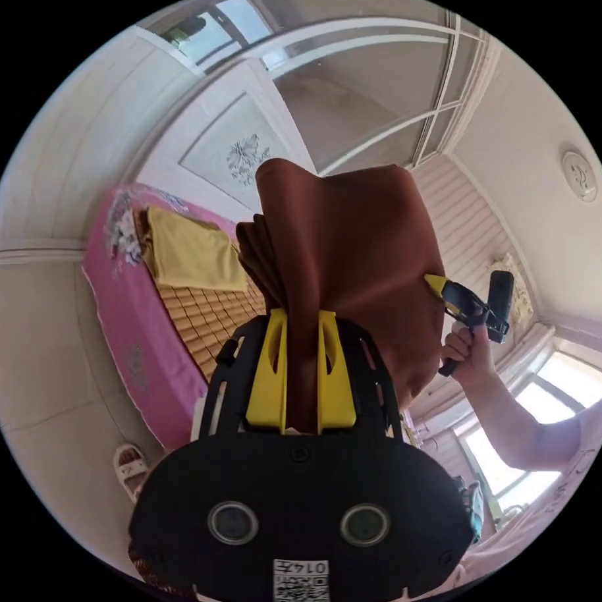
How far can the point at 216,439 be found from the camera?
0.151 feet

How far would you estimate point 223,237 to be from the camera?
0.573 meters

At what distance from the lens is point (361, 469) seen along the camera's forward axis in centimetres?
3.8

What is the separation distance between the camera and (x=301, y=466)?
0.040 m

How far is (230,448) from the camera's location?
44mm

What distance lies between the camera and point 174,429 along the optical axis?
0.222 metres

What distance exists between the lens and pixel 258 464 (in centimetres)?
4.0
